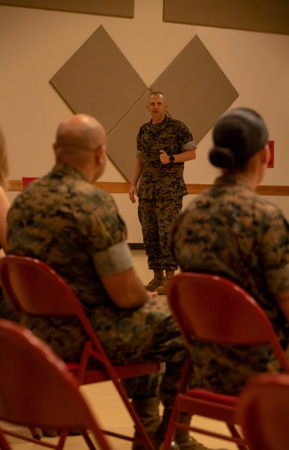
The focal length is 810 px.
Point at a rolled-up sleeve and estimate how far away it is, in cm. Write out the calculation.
Position in the image: (113, 260)
Edges: (95, 268), (130, 252)
Apparent span = √((130 - 95)² + (268 - 252)²) = 38 px
Real span ≈ 15.4 cm
Distance = focal length × real span / apparent span = 810 × 15.4 / 38 = 328.3 cm
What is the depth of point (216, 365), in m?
3.124
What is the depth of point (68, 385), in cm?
253.0
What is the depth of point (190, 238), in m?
3.160
